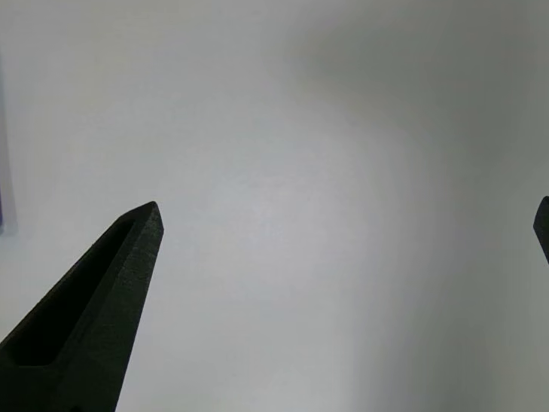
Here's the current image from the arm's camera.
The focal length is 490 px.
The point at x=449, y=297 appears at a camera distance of 29.8 centimetres.
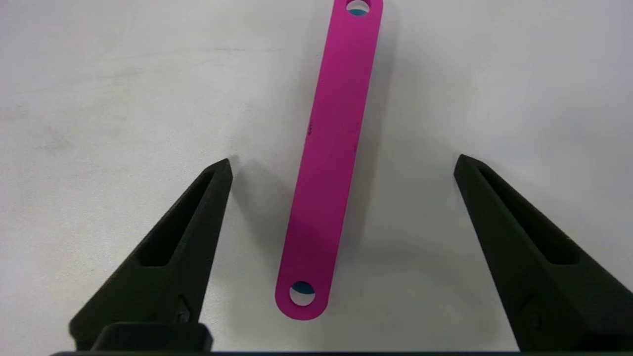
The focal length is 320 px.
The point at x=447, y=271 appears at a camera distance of 12.9 centimetres.
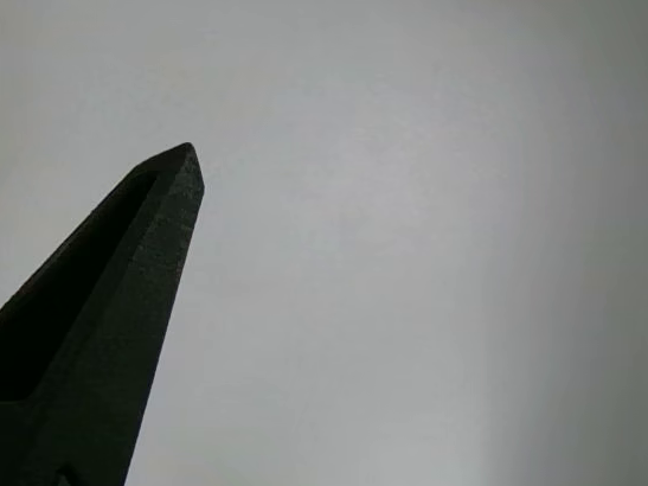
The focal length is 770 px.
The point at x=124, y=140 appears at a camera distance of 30.7 centimetres.
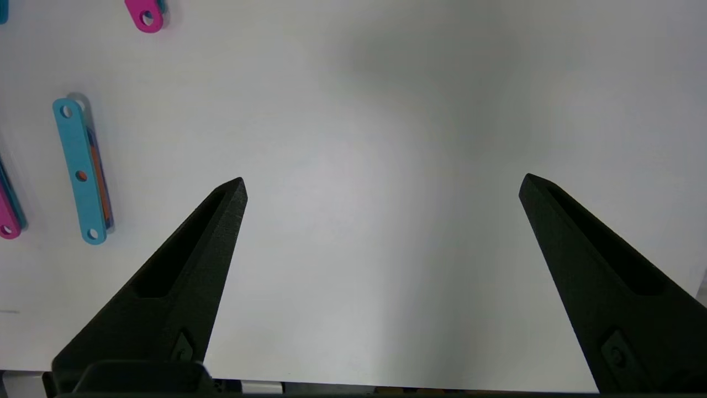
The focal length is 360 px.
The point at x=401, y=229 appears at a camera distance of 29.6 centimetres.
